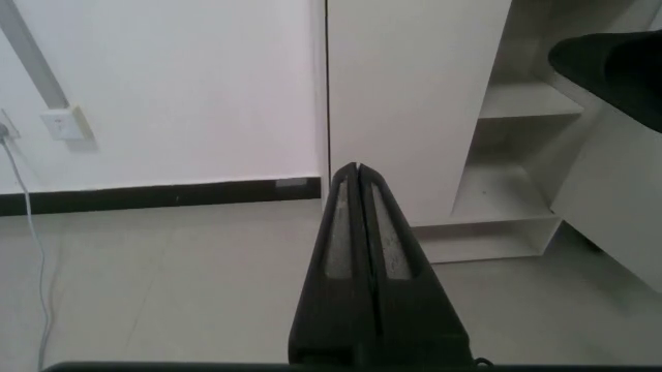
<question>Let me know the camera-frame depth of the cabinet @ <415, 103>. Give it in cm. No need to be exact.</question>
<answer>52 centimeters.</answer>
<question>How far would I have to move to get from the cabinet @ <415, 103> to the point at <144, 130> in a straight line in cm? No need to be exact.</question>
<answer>62 centimeters.</answer>
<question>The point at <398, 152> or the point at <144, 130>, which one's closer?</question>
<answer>The point at <398, 152>.</answer>
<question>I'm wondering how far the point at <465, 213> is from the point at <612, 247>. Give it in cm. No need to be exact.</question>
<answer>27 centimeters.</answer>
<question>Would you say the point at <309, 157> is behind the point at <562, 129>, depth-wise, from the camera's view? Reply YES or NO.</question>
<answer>YES.</answer>
